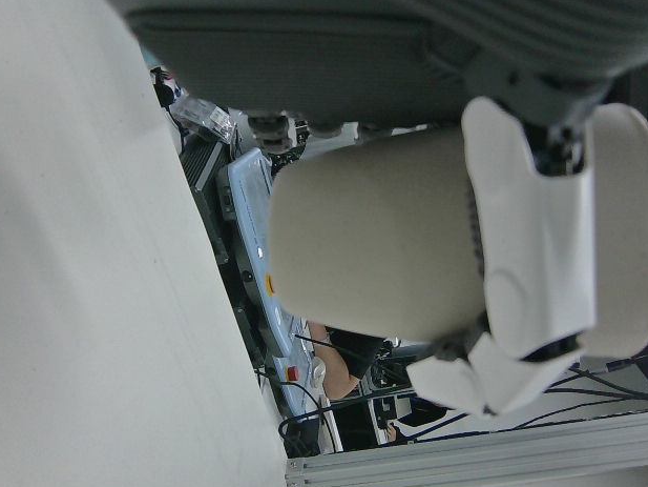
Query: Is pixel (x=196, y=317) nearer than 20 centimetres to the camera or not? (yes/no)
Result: No
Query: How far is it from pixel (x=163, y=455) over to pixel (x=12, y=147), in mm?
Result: About 246 millimetres
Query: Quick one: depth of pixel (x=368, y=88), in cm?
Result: About 8.9 centimetres
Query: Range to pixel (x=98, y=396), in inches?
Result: About 12.4 inches
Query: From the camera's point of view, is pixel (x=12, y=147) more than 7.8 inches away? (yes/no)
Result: Yes
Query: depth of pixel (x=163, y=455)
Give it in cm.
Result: About 37.6 centimetres
